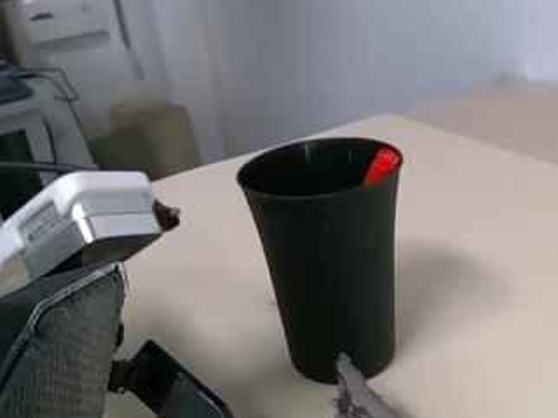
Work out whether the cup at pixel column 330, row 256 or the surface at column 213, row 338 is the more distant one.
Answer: surface at column 213, row 338
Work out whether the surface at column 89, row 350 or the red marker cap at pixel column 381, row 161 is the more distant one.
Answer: red marker cap at pixel column 381, row 161
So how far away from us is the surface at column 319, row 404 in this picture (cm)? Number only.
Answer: 34.5
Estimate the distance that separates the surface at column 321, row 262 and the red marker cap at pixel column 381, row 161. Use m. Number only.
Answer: 0.057
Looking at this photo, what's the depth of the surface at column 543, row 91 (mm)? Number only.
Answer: 788
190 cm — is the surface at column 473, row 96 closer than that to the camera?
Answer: yes
